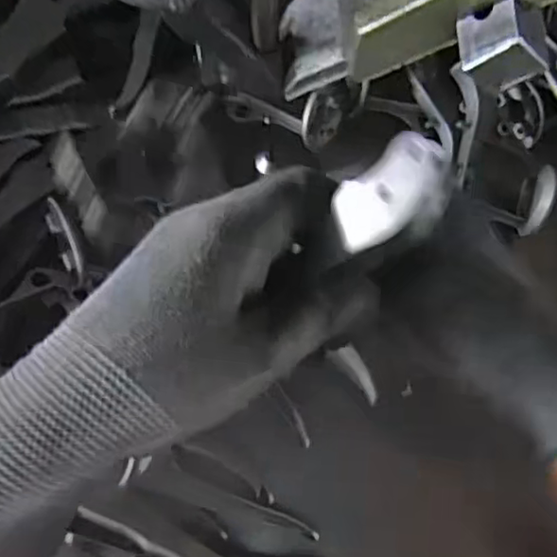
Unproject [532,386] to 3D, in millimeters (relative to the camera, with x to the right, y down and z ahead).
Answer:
(98, 41, 215)

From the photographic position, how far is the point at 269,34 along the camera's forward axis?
0.248 m

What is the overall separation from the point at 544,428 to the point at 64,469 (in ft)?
0.555

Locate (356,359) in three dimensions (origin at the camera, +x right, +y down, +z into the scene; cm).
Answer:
(4.0, 4.2, 29.8)

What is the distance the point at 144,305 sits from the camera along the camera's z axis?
192mm

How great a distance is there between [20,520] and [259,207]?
119 mm

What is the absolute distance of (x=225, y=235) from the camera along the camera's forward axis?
20.0 cm

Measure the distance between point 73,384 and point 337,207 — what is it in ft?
0.335

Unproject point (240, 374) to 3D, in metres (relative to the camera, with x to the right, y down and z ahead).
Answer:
(-0.010, 0.032, 0.193)

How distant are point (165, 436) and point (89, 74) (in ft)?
0.826

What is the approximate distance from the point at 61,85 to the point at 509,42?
26.7 centimetres

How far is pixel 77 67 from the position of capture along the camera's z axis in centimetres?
37.9

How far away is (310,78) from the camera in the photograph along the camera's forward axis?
0.825ft

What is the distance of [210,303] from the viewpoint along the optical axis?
193 mm

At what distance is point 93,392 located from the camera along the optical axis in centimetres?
18.4

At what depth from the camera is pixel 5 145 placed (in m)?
0.377

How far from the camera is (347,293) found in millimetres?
220

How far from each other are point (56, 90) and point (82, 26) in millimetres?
36
